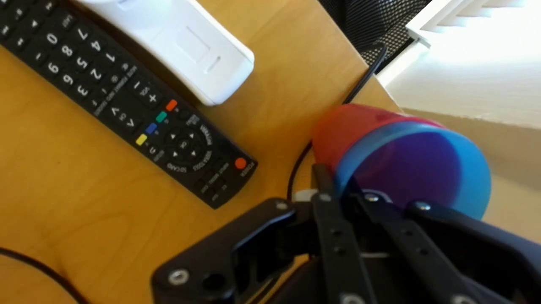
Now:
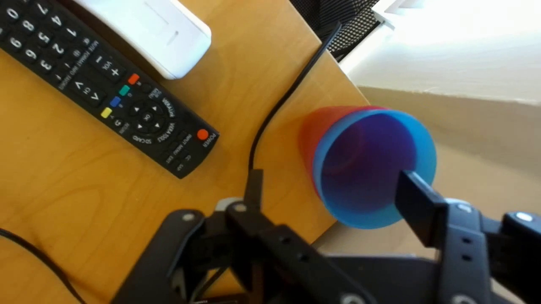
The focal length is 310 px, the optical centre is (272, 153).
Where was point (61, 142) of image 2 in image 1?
[92, 168]
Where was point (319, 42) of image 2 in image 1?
[366, 66]
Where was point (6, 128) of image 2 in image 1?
[38, 152]
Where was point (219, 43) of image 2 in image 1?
[260, 67]
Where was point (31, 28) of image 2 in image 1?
[69, 53]
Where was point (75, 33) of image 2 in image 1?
[114, 59]
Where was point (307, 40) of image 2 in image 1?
[353, 64]
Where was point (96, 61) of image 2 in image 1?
[134, 87]
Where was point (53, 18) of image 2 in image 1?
[92, 43]
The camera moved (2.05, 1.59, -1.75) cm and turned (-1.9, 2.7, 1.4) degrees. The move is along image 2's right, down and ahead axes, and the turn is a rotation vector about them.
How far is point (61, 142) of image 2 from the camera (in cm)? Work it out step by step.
Match in image 1: (92, 168)
Lens distortion: small
With the camera's turn undone = (92, 168) rotated by (1.9, -2.7, -1.4) degrees = (72, 163)
Parallax in y = 163 − 142 = 21 px
Pixels from centre = 163 − 153 = 10 px
Depth = (focal length × move down − pixels from centre × move ahead) ÷ parallax = (310 × 1.59 − 10 × (-1.75)) ÷ 21 = (492.9 − (-17.5)) ÷ 21 = 510.4 ÷ 21 = 24.3 cm
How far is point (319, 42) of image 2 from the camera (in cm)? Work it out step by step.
Match in image 1: (366, 66)
Lens distortion: small
With the camera's turn undone = (366, 66) rotated by (1.9, -2.7, -1.4) degrees = (349, 54)
Parallax in x = 349 − 319 = 30 px
Pixels from centre = 349 − 272 = 77 px
Depth = (focal length × move right − pixels from centre × move ahead) ÷ parallax = (310 × 2.05 − 77 × (-1.75)) ÷ 30 = (635.5 − (-134.75)) ÷ 30 = 770.25 ÷ 30 = 25.7 cm
